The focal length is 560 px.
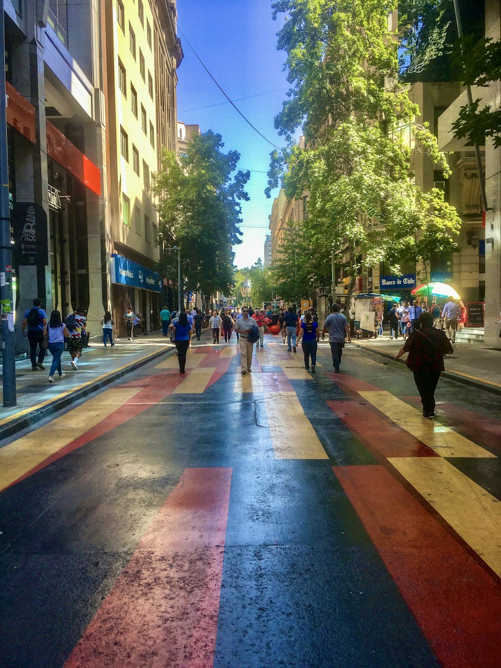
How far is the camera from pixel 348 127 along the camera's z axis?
27219mm

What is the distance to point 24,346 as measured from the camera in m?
18.8

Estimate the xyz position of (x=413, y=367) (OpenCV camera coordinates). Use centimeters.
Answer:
(248, 51, 847)

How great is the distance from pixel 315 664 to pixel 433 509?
2.33 m

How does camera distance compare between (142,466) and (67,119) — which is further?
(67,119)

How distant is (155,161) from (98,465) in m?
41.9

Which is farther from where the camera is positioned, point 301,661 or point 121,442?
point 121,442

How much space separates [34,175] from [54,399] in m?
11.8

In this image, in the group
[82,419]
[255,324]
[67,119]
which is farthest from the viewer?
[67,119]

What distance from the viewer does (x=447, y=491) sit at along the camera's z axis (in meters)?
5.05

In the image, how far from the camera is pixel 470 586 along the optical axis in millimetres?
3295

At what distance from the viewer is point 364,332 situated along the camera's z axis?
103 ft

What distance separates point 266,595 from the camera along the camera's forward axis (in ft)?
10.6

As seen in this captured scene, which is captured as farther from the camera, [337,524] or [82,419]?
[82,419]

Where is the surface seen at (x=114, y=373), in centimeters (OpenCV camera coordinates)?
(-350, 102, 1430)

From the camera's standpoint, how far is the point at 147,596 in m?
3.26

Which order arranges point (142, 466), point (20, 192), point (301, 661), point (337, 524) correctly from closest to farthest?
point (301, 661) < point (337, 524) < point (142, 466) < point (20, 192)

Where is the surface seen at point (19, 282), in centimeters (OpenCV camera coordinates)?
(-776, -172, 1869)

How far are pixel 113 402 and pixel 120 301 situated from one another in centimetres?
2310

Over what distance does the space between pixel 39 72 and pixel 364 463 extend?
1893 cm

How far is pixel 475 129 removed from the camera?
870cm

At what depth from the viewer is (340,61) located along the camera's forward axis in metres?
28.5

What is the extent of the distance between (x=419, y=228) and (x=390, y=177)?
3140 mm
